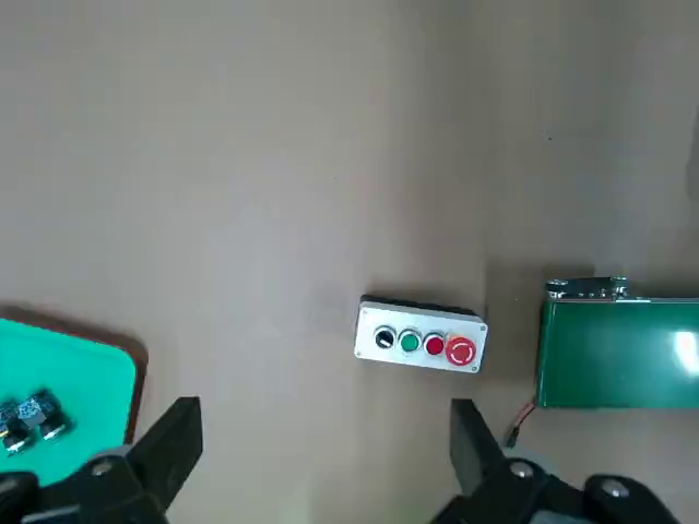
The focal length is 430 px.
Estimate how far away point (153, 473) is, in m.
0.109
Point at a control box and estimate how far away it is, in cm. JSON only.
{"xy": [399, 332], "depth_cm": 55.9}
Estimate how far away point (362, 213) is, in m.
0.599
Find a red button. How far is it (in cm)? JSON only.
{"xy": [460, 346], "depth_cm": 54.7}
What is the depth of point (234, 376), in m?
0.645
